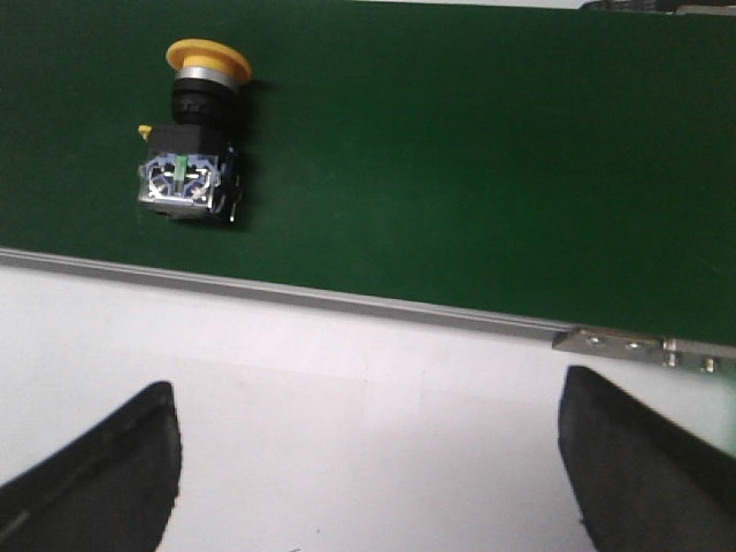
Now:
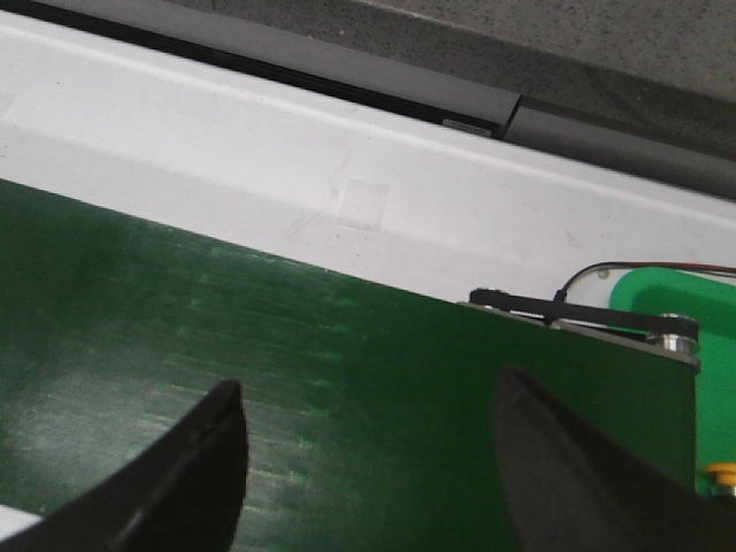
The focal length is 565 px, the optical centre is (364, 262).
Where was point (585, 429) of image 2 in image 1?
on the gripper
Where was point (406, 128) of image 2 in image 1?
out of view
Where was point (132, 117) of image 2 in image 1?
out of view
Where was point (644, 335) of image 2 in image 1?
out of view
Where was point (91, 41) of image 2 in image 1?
out of view
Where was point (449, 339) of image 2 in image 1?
[551, 54]
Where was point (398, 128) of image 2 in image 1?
out of view
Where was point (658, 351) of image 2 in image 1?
out of view
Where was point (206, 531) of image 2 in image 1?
on the gripper
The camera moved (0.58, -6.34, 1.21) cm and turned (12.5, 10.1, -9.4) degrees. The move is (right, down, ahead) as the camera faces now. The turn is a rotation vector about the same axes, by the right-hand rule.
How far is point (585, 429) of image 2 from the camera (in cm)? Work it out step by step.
In image 1: it moves with the camera, so can't triangulate
Depth by eye ≈ 8.8 cm
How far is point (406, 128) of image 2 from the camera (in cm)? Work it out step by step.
In image 1: out of view, so can't triangulate
Depth by eye ≈ 43.0 cm
